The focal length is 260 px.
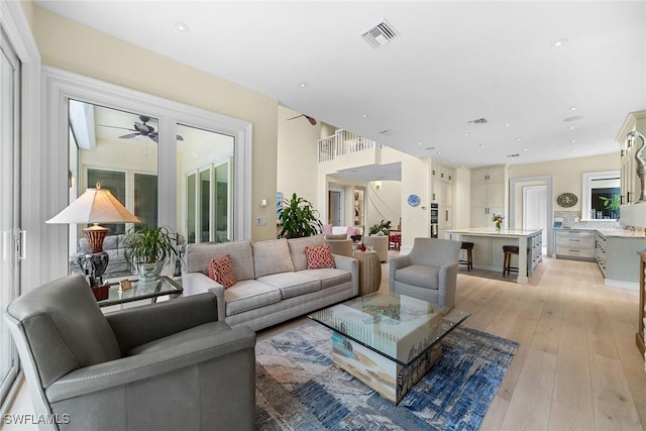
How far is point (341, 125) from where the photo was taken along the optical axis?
4.91m

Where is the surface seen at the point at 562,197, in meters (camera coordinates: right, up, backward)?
(6.62, 0.50, -7.27)

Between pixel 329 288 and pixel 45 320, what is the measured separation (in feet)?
8.42

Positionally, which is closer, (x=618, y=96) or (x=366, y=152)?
(x=618, y=96)

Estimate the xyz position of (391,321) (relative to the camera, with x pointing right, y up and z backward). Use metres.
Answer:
(0.56, -0.87, -2.16)

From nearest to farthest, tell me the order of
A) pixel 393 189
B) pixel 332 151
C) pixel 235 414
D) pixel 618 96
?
pixel 235 414 → pixel 618 96 → pixel 332 151 → pixel 393 189

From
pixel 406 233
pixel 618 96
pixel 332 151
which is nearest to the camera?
pixel 618 96

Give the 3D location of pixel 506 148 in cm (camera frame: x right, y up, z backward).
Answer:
(428, 156, -615)

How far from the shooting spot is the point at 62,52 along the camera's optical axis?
2.38 metres

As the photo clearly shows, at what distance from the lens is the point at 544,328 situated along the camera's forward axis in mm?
2836

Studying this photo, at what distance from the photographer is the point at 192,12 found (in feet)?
7.28

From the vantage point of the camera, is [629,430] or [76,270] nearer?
[629,430]

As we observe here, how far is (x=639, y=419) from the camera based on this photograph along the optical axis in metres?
1.58

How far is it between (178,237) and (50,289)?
6.44 ft

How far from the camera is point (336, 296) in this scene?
3.33 meters

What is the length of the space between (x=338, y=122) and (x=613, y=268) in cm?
528

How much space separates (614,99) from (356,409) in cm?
504

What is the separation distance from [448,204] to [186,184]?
7.57 metres

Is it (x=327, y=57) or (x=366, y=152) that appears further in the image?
(x=366, y=152)

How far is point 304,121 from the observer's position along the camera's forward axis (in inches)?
368

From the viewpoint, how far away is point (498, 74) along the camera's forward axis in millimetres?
3025

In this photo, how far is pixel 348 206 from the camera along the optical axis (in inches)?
425

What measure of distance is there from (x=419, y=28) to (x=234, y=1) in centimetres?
157
